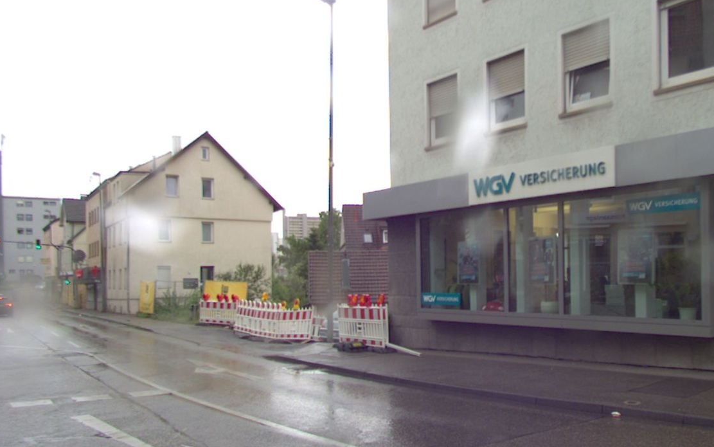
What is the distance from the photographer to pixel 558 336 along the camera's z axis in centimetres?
1170

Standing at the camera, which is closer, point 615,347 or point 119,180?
point 615,347

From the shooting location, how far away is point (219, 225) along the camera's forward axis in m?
44.0

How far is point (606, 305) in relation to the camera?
39.5 ft

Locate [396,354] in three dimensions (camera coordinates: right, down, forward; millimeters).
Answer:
(912, 2942, 14646)

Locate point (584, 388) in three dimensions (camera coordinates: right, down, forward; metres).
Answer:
(3.30, 2.32, 8.99)

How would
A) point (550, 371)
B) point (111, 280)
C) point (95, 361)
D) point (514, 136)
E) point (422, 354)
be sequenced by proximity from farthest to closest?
1. point (111, 280)
2. point (95, 361)
3. point (422, 354)
4. point (514, 136)
5. point (550, 371)

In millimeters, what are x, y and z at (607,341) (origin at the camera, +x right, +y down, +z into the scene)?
(4378, 1996, 10850)

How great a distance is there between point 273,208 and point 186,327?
17.5 metres

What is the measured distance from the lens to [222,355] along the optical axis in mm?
27261

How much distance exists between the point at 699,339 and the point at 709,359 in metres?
0.33

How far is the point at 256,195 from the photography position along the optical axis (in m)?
45.4

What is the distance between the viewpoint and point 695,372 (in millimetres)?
9473

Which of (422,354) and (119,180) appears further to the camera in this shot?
(119,180)

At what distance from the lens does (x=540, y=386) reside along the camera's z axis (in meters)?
9.43

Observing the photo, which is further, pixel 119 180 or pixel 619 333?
pixel 119 180

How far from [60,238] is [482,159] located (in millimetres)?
77056

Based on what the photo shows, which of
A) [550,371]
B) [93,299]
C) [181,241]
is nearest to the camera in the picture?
[550,371]

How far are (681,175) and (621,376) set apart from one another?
10.4ft

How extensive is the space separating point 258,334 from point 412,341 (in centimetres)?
852

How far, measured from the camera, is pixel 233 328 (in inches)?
1020

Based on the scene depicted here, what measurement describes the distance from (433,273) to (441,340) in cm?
150

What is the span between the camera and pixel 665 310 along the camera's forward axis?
34.3ft
